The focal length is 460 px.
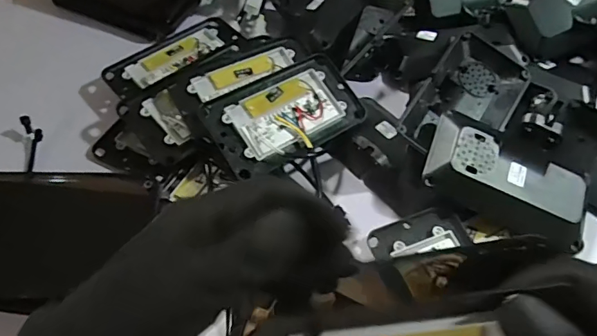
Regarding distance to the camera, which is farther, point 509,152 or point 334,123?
point 334,123

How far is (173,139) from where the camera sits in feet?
1.460

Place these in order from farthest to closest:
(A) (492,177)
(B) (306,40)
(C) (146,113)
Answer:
(B) (306,40) → (C) (146,113) → (A) (492,177)

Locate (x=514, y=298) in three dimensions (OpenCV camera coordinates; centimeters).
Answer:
(8.9, 5.4, 19.1)

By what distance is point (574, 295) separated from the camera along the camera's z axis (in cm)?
19.8

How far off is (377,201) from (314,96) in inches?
4.86

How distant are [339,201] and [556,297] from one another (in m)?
0.256

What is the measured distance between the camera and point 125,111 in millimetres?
463

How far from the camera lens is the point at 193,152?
44.4 centimetres

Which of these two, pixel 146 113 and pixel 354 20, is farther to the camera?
pixel 354 20

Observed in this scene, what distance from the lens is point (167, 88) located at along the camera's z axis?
468 millimetres

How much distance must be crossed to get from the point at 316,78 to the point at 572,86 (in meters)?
0.289

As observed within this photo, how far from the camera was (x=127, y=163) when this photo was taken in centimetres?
46.7

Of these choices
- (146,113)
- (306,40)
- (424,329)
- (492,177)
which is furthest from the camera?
(306,40)

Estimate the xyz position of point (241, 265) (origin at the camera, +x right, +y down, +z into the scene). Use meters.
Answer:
(-0.023, 0.040, 0.189)

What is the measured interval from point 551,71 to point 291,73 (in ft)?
0.995

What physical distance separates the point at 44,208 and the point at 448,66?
41.8cm

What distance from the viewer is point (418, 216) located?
42.0cm

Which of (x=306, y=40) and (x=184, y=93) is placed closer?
(x=184, y=93)

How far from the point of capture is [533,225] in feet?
1.391

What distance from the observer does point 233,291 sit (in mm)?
190

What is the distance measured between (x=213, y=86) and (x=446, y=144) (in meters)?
0.233

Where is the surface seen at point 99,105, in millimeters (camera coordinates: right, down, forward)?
(-225, -71, 520)
